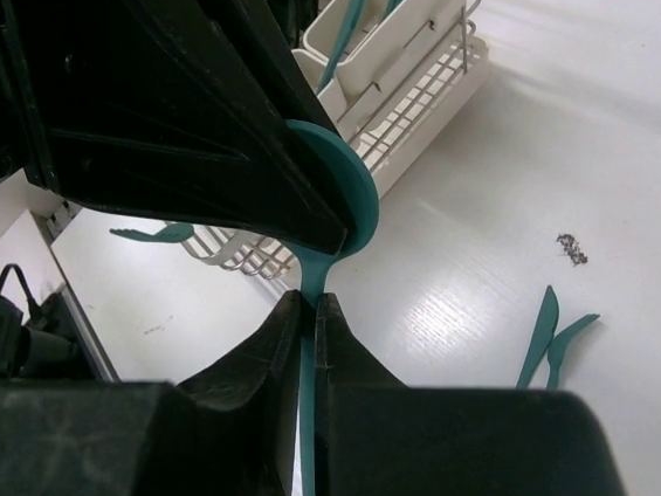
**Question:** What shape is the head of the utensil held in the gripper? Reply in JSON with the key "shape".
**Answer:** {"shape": "rounded oval"}

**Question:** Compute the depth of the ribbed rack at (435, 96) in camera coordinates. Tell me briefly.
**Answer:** Somewhere near 15.8 inches.

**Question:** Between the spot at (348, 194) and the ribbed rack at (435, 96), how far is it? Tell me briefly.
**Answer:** 12.2 inches or so.

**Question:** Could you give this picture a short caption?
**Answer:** Robot grippers holding a teal spoon

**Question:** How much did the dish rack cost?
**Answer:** Can't tell from the photo.

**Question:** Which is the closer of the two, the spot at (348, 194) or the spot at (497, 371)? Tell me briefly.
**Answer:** the spot at (348, 194)

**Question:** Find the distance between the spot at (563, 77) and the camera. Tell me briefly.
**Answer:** Depth: 16.4 inches.

